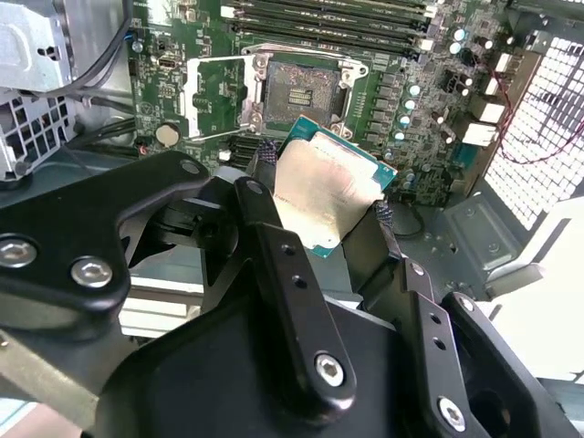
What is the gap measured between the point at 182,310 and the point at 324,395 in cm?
20.0

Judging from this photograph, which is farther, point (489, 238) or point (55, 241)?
point (489, 238)

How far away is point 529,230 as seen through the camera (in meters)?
0.244

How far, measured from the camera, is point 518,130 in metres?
0.268

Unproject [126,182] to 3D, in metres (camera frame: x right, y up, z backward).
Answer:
(-0.039, 0.008, -0.087)

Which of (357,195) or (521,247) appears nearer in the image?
(357,195)

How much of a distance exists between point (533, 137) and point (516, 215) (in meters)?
0.056

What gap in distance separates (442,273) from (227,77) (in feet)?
0.771

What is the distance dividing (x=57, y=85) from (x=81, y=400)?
0.232 m

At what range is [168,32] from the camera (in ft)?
0.921

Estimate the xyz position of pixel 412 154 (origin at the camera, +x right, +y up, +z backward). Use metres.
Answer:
(0.113, 0.058, -0.334)

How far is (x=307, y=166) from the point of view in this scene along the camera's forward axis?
0.461 feet

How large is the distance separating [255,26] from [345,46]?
71 millimetres

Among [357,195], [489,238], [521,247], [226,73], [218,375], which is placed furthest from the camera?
[226,73]

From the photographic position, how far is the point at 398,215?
1.142 feet

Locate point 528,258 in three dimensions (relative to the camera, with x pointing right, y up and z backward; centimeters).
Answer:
(15.4, -2.7, -23.2)

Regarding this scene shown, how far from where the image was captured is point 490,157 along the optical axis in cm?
29.9

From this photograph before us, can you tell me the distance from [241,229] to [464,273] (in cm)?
22.3

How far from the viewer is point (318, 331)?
6.9cm

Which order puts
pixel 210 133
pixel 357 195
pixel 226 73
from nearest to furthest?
1. pixel 357 195
2. pixel 226 73
3. pixel 210 133

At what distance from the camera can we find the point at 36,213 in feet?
0.224

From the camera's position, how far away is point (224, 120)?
0.321 m
